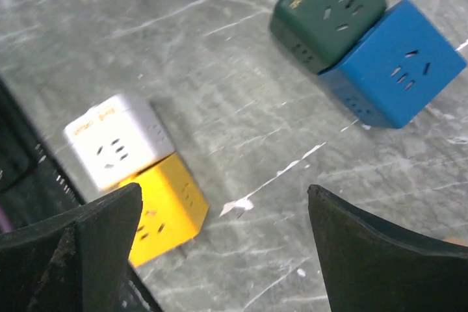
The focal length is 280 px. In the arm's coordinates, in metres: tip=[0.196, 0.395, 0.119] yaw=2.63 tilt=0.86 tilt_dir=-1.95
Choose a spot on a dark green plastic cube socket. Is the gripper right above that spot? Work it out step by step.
Dark green plastic cube socket: pixel (318, 27)
Where the gripper would land: (246, 172)
Gap right in the picture ~ 0.054 m
Gap up in the picture ~ 0.102 m
Picture right, in the arm's axes = (cos(yaw), sin(yaw)) = (cos(2.63), sin(2.63)) = (-0.872, 0.490)
Picture up, in the arm's axes = (-sin(yaw), cos(yaw)) = (-0.490, -0.872)
Move = gap right * picture right + gap up * picture up = 0.054 * (-0.872, 0.490) + 0.102 * (-0.490, -0.872) = (-0.097, -0.062) m
Target = tip + move = (0.196, 0.395) + (-0.097, -0.062) = (0.099, 0.333) m
Distance to move = sqrt((-0.097)**2 + (-0.062)**2) = 0.115 m
Lined up (within 0.02 m)? 0.115 >= 0.02, so no
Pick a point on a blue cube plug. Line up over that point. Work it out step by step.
Blue cube plug: pixel (402, 63)
Where the gripper would land: (246, 172)
Gap right in the picture ~ 0.106 m
Gap up in the picture ~ 0.077 m
Picture right, in the arm's axes = (cos(yaw), sin(yaw)) = (cos(2.63), sin(2.63)) = (-0.872, 0.490)
Picture up, in the arm's axes = (-sin(yaw), cos(yaw)) = (-0.490, -0.872)
Move = gap right * picture right + gap up * picture up = 0.106 * (-0.872, 0.490) + 0.077 * (-0.490, -0.872) = (-0.130, -0.015) m
Target = tip + move = (0.196, 0.395) + (-0.130, -0.015) = (0.066, 0.380) m
Distance to move = sqrt((-0.130)**2 + (-0.015)**2) = 0.131 m
Lined up to begin with (within 0.02 m)? 0.131 >= 0.02, so no
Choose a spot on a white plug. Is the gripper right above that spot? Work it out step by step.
White plug: pixel (117, 136)
Where the gripper would land: (246, 172)
Gap right in the picture ~ -0.090 m
Gap up in the picture ~ 0.031 m
Picture right, in the arm's axes = (cos(yaw), sin(yaw)) = (cos(2.63), sin(2.63)) = (-0.872, 0.490)
Picture up, in the arm's axes = (-sin(yaw), cos(yaw)) = (-0.490, -0.872)
Move = gap right * picture right + gap up * picture up = -0.090 * (-0.872, 0.490) + 0.031 * (-0.490, -0.872) = (0.063, -0.071) m
Target = tip + move = (0.196, 0.395) + (0.063, -0.071) = (0.259, 0.324) m
Distance to move = sqrt(0.063**2 + (-0.071)**2) = 0.095 m
Lined up (within 0.02 m)? 0.095 >= 0.02, so no
